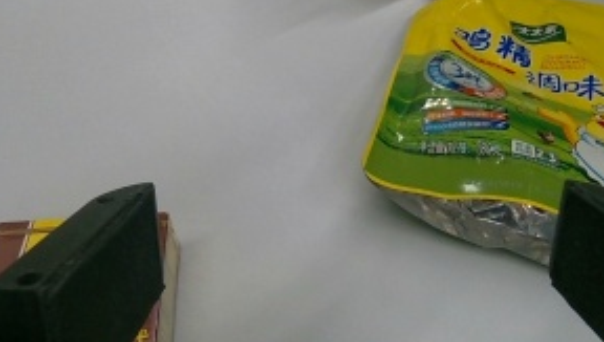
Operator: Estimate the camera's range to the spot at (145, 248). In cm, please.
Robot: Around 8.8 centimeters
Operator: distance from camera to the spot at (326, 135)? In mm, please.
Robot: Around 223 millimeters
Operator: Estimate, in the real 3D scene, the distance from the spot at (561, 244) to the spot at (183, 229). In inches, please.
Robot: Around 5.5 inches
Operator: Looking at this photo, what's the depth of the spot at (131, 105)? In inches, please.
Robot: Around 9.2 inches
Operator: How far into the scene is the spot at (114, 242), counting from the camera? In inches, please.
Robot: Around 3.0 inches
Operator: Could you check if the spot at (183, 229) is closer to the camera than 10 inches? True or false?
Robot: True
